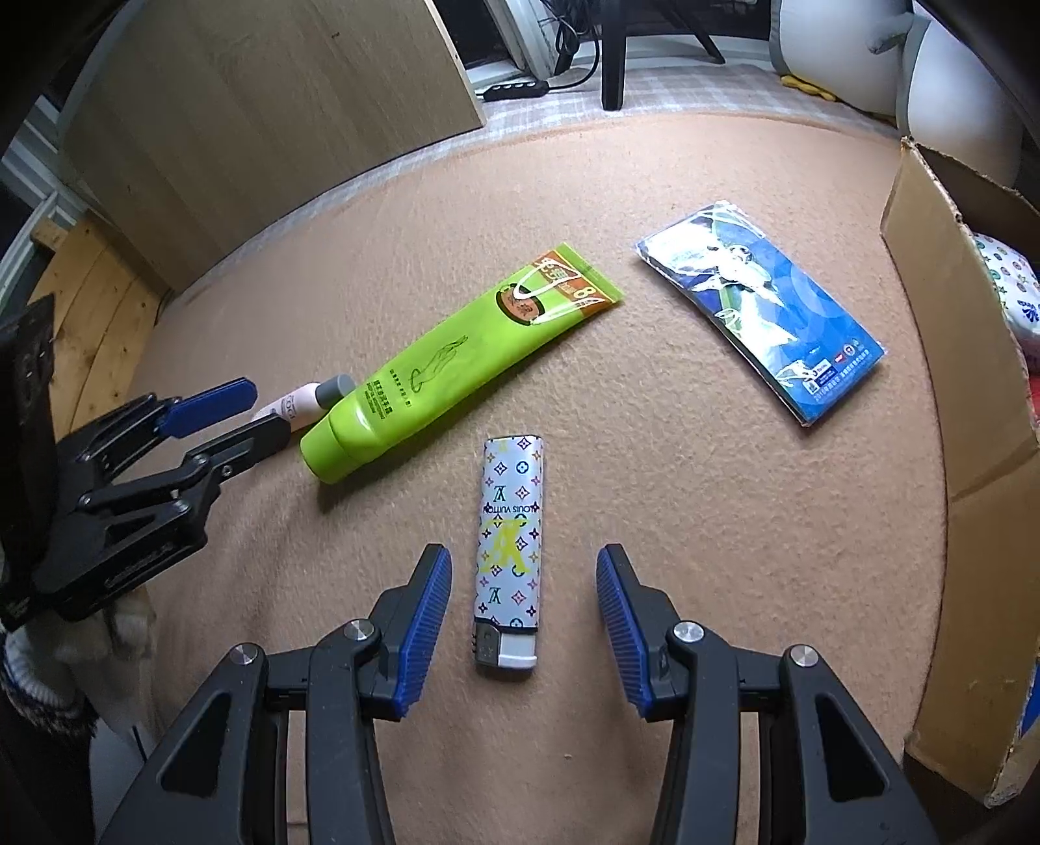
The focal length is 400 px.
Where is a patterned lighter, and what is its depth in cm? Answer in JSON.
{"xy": [511, 546], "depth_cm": 12.8}
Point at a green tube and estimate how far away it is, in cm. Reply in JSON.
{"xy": [442, 384], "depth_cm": 15.5}
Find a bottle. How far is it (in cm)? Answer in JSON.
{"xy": [306, 400], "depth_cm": 17.3}
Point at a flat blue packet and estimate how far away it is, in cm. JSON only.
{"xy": [761, 312], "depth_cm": 13.3}
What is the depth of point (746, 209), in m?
0.153
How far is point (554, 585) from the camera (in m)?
0.128
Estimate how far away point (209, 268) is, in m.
0.299
